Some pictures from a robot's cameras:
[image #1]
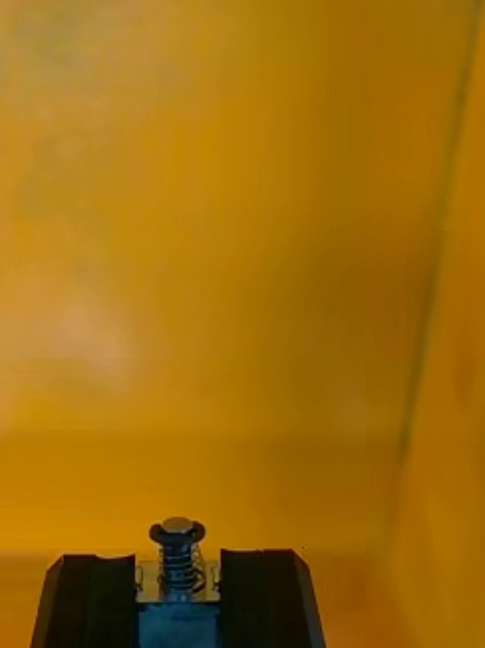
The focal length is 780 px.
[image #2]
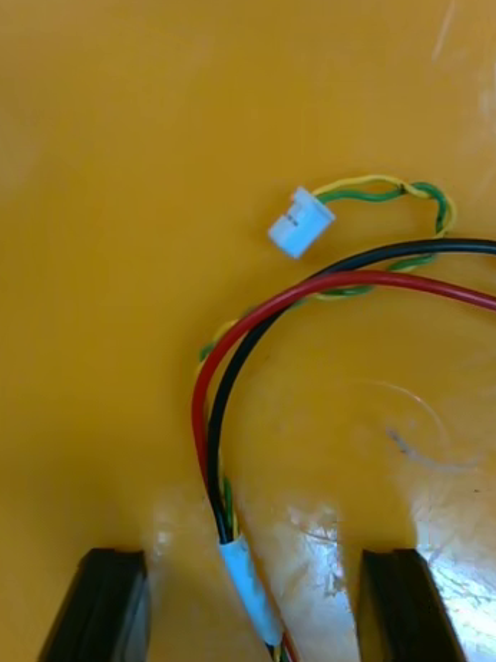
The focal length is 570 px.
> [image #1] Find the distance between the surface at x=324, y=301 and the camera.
10.1 inches
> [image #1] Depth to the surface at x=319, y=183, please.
9.4 inches
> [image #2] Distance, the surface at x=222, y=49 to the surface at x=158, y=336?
1.7 inches
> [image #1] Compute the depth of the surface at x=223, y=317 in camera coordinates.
10.0 inches
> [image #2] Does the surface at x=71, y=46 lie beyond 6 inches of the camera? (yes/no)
no
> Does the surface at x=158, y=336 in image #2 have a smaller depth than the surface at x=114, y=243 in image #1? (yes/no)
yes
